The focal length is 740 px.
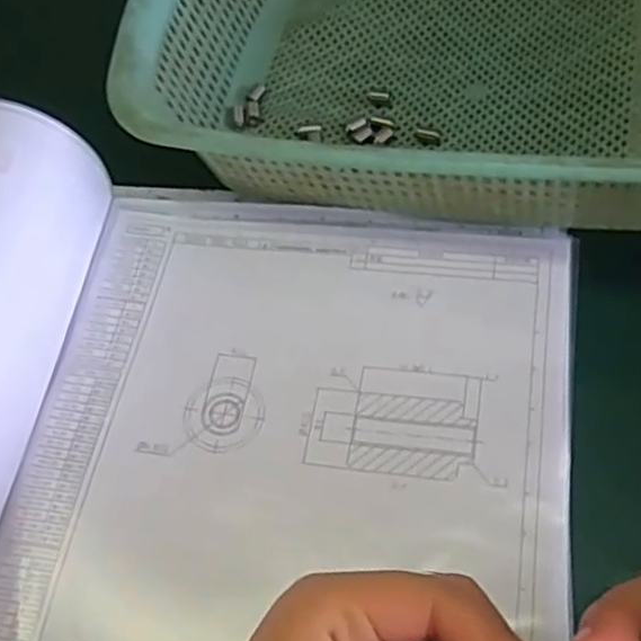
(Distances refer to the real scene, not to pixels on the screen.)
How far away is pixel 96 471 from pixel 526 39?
0.30 metres

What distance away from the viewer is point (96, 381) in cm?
32.3

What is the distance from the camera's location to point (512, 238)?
0.33 metres

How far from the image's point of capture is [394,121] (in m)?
0.39

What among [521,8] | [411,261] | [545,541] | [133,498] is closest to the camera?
[545,541]

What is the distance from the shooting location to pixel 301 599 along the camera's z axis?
0.21m

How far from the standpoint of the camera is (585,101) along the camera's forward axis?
14.22 inches

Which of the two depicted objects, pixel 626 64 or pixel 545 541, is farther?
pixel 626 64

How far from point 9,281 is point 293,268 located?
0.12 m

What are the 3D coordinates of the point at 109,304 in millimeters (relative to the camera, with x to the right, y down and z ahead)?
(-94, -7, 342)

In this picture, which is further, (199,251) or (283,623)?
(199,251)

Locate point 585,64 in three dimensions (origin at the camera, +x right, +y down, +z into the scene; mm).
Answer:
(134, -129, 370)

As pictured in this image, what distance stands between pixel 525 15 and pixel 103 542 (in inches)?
13.22

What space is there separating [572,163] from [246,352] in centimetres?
15.3

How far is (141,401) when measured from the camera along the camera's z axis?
12.46 inches

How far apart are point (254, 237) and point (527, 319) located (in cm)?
13.1

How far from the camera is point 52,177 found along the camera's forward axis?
1.044 ft

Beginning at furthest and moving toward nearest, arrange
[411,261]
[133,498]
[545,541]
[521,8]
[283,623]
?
[521,8], [411,261], [133,498], [545,541], [283,623]

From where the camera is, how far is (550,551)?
0.860ft

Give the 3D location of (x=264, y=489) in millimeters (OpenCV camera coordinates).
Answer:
(-22, 66, 291)

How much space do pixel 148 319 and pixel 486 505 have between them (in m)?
0.17

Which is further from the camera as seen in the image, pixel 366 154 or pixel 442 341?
pixel 442 341

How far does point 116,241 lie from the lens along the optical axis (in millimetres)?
358
